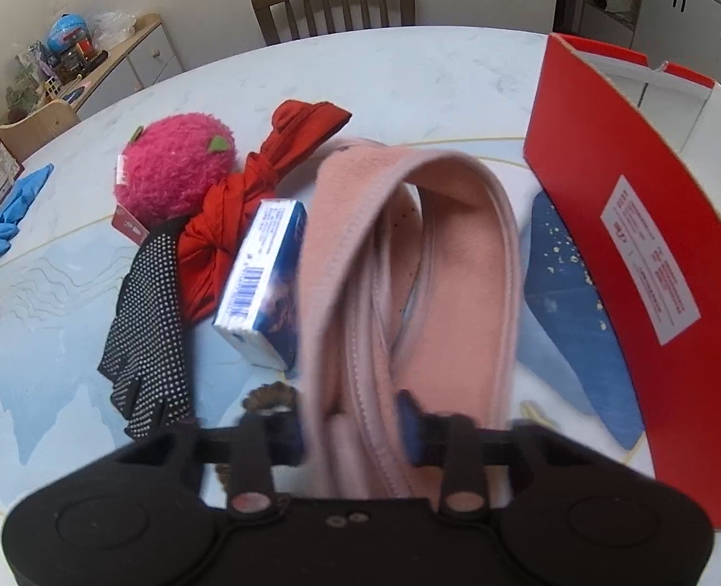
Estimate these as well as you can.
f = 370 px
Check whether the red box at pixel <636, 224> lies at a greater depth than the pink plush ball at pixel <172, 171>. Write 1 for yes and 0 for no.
0
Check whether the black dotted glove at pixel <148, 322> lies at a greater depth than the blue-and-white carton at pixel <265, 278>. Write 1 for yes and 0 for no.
1
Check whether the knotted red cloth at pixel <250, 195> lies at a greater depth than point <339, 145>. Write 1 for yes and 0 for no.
0
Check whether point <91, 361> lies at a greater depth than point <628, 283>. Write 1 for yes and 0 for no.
1
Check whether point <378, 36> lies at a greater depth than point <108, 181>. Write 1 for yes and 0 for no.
1
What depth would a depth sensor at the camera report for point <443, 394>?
15.9 cm
